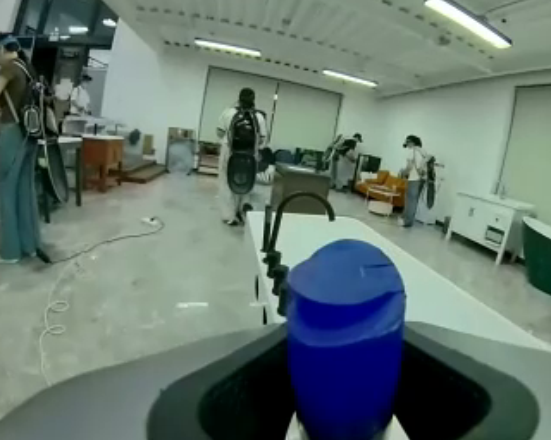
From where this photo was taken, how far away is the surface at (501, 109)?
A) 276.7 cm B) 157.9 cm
A

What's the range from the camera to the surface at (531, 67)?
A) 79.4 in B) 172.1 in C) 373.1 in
A

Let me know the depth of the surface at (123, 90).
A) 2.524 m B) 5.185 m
B

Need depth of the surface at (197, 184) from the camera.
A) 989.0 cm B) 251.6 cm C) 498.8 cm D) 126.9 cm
C

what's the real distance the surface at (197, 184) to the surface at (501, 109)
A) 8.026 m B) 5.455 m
B

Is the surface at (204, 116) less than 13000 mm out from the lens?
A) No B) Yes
B

